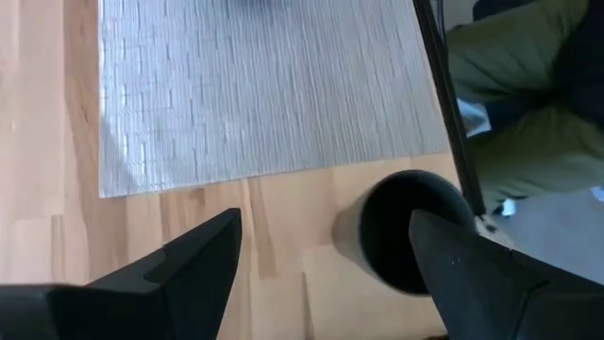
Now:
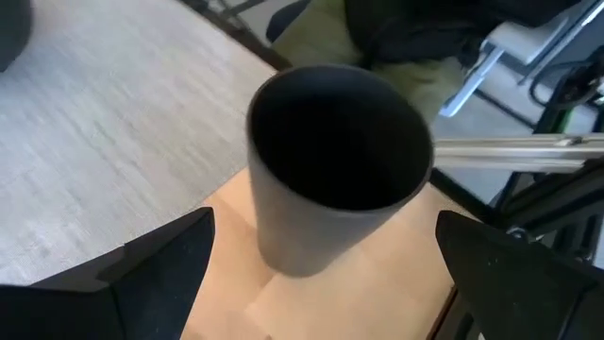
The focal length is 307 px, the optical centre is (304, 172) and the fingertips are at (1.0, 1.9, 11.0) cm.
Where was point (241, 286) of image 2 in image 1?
[309, 236]
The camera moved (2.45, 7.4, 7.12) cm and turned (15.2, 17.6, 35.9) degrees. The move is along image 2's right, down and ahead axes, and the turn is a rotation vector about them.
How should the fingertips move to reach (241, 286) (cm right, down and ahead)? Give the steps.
Same point in image 1: (309, 236)
Lens distortion: small
Corrected for the turn = (309, 236) rotated by (-15.2, -17.6, -35.9) degrees = (283, 339)
Parallax in y = 339 - 286 = 53 px
Pixels from centre = 339 - 172 = 167 px
Depth = (focal length * move down - pixels from centre * move ahead) / parallax = (307 * 7.4 - 167 * 7.12) / 53 = (2271.8 - 1189.04) / 53 = 1082.76 / 53 = 20.4 cm
Right of the camera = (x - centre x) * depth / focal length = (241 - 304) * 20.4 / 307 = -4.2 cm
Down from the camera = (y - centre y) * depth / focal length = (286 - 172) * 20.4 / 307 = 7.6 cm
Offset = (right, down, depth) - fingertips = (-4.2, 7.6, 20.4) - (1.0, 1.9, 11.0) = (-5.2, 5.7, 9.4) cm
If I closed now, would that point be between the fingertips? no
